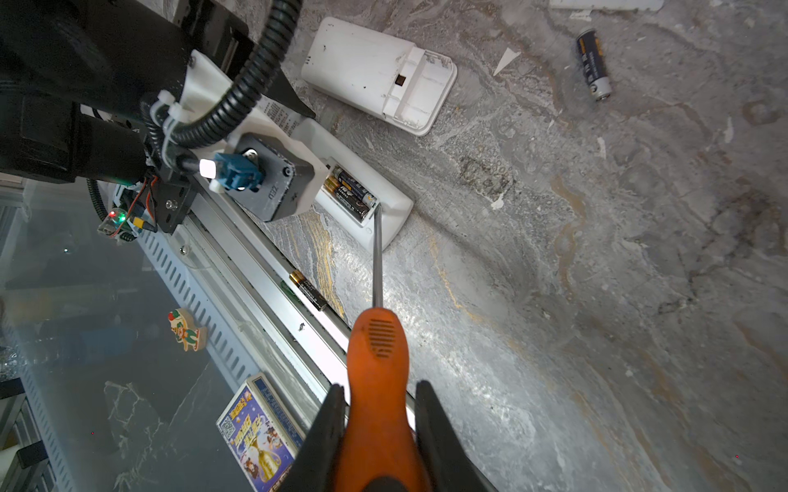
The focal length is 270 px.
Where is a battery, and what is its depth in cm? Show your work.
Pixel: (595, 72)
Edges: (584, 31), (602, 99)
Size in the image = √((602 − 584)² + (99 − 31)²) = 70 px
Physical size ≈ 4.1 cm
Distance = focal length × physical size / size in the image = 270 × 4.1 / 70 = 15.8 cm
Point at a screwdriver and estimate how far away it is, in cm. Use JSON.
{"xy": [379, 462], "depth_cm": 6.5}
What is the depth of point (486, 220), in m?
0.19
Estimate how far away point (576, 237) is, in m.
0.17
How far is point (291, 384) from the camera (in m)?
0.25
